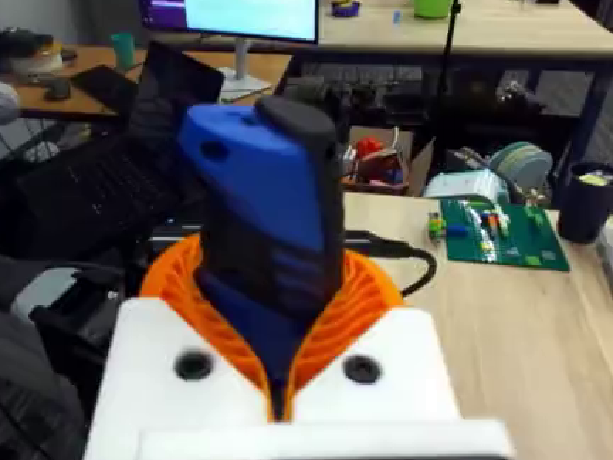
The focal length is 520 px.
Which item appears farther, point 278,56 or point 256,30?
point 278,56

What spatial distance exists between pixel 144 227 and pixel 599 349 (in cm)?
60.6

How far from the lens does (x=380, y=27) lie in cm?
191.3

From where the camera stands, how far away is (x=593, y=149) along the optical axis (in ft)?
9.16

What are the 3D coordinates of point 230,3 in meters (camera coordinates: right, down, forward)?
(-0.188, -0.557, 1.262)

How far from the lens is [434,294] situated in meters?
0.68

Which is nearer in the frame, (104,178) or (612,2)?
(104,178)

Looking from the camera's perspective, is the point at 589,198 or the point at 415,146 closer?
the point at 589,198

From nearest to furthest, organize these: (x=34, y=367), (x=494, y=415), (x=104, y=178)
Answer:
1. (x=34, y=367)
2. (x=494, y=415)
3. (x=104, y=178)

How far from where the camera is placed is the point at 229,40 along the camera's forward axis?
5.305ft

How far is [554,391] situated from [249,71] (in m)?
1.15

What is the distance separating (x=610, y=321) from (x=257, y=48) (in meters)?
1.28

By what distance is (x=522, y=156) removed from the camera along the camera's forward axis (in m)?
1.03

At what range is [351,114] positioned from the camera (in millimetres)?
2415

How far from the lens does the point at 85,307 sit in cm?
38.0

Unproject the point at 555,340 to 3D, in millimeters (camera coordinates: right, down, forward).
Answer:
(288, 128, 632)

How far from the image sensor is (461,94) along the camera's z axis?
90.25 inches

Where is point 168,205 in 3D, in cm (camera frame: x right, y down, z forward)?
(-21.1, -3.8, 77.4)

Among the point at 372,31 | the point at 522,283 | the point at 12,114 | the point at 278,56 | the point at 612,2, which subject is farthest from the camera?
the point at 612,2

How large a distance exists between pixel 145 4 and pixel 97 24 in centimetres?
139.4

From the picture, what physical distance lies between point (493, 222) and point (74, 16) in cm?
235.4

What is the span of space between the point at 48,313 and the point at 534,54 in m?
1.83

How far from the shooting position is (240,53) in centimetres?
135.8
